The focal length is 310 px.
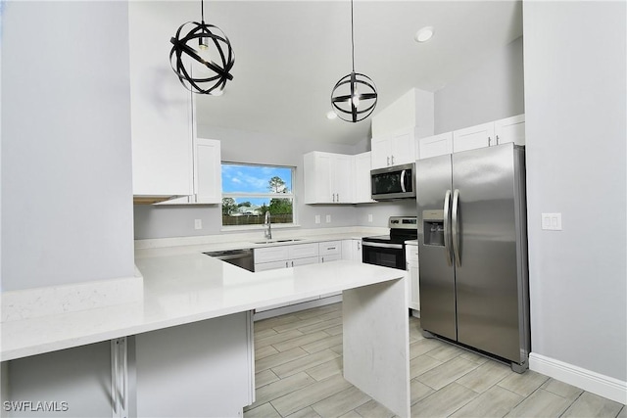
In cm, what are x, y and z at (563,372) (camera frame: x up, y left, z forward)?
(-114, -174, 213)

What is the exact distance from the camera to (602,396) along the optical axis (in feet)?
6.40

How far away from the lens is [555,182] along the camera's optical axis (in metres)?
2.19

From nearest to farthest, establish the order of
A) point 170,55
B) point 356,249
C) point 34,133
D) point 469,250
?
point 34,133, point 170,55, point 469,250, point 356,249

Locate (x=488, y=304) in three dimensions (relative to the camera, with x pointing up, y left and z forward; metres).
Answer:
(-0.76, -1.38, 2.41)

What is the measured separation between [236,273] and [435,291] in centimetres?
189

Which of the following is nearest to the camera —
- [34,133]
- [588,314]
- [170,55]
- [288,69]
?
[34,133]

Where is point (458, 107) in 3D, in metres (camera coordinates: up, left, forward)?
(1.21, -1.73, 3.64)

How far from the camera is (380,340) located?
6.15ft

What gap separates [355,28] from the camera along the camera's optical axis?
275cm

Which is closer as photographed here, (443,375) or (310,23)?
(443,375)

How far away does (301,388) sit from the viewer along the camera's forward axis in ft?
6.96

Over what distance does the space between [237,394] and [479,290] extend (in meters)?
1.95

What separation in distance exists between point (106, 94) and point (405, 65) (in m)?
2.94

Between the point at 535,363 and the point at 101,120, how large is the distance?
3103mm

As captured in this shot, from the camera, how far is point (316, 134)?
4574 mm

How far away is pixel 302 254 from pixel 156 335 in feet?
8.30

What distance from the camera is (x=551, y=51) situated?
7.27 ft

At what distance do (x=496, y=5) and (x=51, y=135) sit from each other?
338cm

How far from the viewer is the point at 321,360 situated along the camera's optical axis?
8.20 feet

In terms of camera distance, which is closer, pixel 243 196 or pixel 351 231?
pixel 243 196

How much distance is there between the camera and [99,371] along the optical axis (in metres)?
1.38

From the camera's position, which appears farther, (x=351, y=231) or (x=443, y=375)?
(x=351, y=231)
